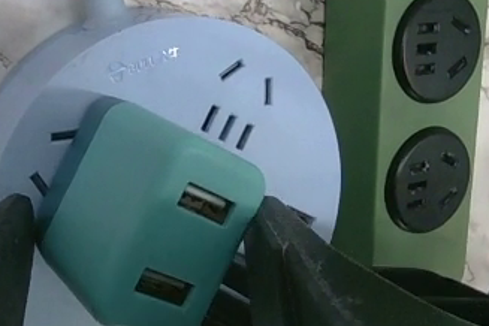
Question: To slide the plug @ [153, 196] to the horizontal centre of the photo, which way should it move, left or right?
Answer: right

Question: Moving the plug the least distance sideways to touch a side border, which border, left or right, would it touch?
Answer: left

